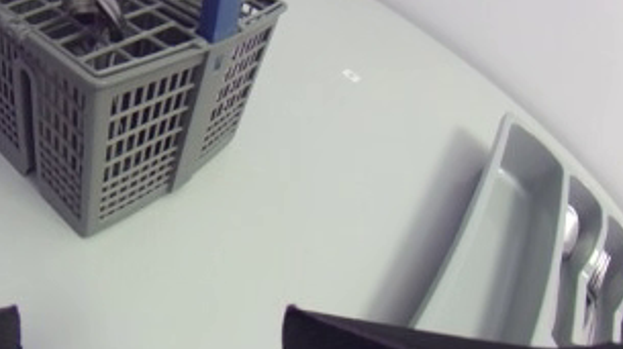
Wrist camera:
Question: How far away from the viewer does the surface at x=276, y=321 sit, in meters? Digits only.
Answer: 0.260

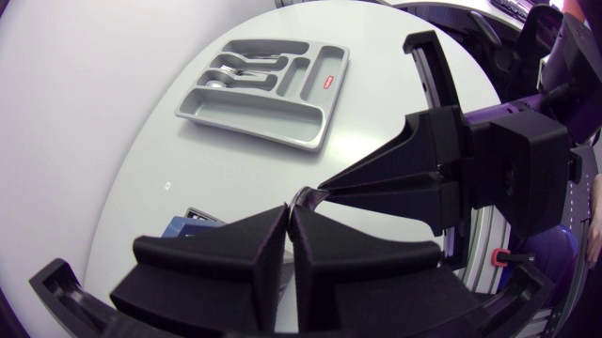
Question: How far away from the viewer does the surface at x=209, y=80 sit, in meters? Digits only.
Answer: 0.518

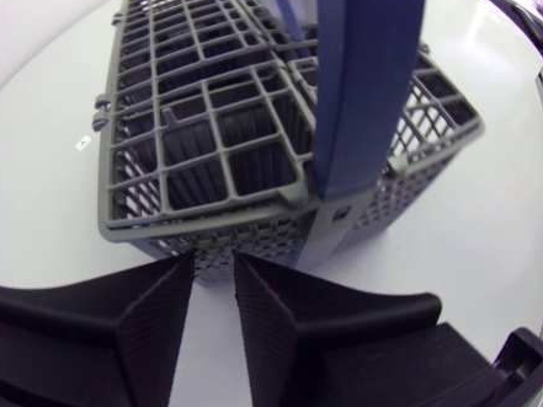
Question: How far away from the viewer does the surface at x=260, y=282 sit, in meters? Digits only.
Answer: 0.073

